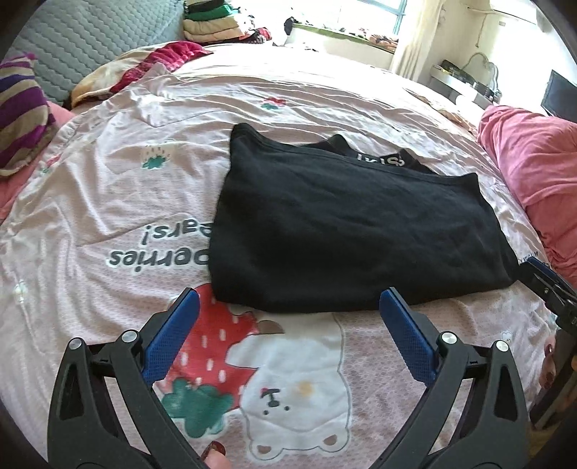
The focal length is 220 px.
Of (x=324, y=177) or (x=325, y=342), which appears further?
(x=324, y=177)

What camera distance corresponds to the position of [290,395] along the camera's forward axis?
11.9cm

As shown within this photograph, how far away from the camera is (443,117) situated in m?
0.702

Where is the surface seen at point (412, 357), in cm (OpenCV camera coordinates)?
(5.1, 5.2, 7.0)

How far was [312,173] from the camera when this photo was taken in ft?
0.796

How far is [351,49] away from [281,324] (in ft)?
9.797

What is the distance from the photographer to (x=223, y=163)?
268mm

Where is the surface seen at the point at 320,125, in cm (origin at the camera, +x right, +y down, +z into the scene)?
(5.7, -18.5, 36.0)

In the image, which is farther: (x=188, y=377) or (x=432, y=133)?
(x=432, y=133)

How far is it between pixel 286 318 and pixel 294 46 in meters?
2.527

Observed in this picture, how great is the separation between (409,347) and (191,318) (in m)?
0.103

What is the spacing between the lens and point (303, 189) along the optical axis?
0.732 feet

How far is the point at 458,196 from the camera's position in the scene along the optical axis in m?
0.290

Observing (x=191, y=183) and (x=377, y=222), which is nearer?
(x=377, y=222)

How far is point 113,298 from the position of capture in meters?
0.139

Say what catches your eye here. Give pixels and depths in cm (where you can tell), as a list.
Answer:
- pink blanket (534, 173)
- pink printed bedsheet (108, 173): 23.6 cm
- black garment (353, 230): 19.8 cm
- red cloth (158, 57)

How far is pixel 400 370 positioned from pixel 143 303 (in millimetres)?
212

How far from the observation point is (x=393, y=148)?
1.223 ft
